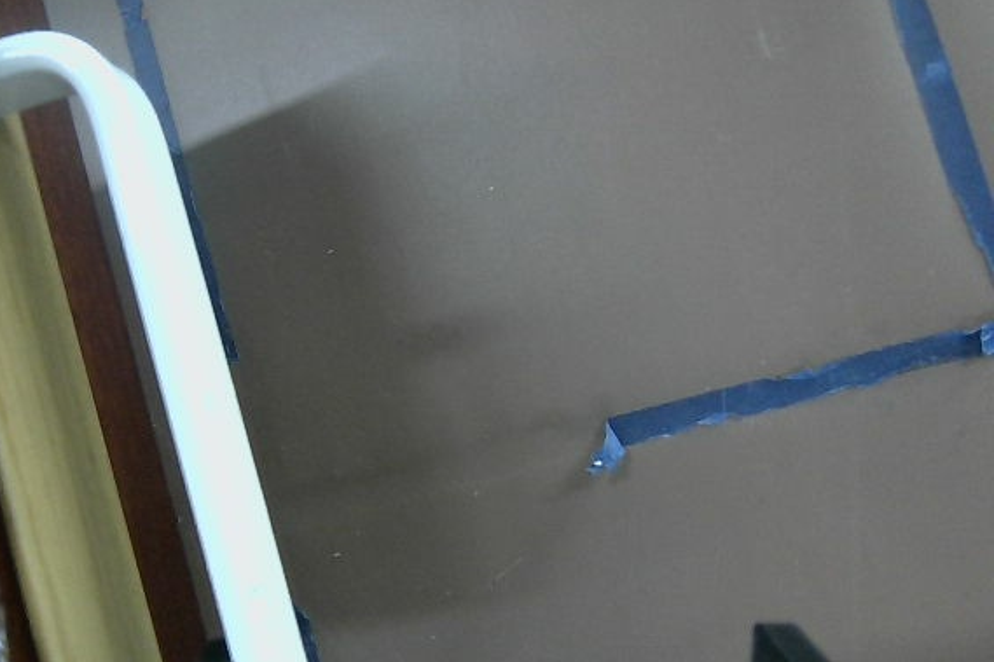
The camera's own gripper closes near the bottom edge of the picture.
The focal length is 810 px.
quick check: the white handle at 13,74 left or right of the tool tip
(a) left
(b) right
a
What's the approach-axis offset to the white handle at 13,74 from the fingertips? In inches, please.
0.2 in.
